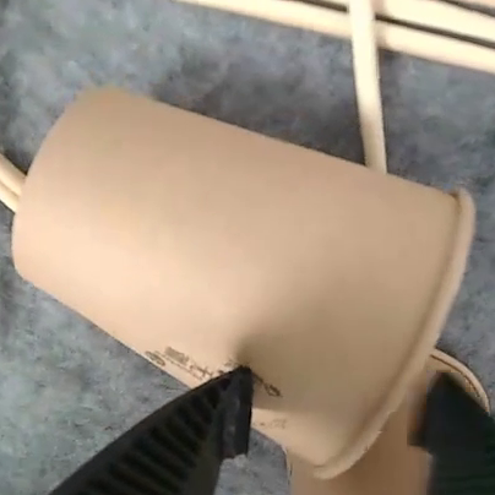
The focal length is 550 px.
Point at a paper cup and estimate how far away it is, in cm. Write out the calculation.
Pixel: (233, 257)
Endpoints: (14, 223), (434, 346)
Size in the image = √((434 − 14)² + (346 − 223)²) = 438 px
True size ≈ 9.7 cm
Depth = focal length × true size ÷ size in the image = 550 × 9.7 ÷ 438 = 12.2 cm
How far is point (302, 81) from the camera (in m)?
0.143
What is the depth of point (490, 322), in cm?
17.4
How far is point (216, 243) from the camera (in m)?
0.115
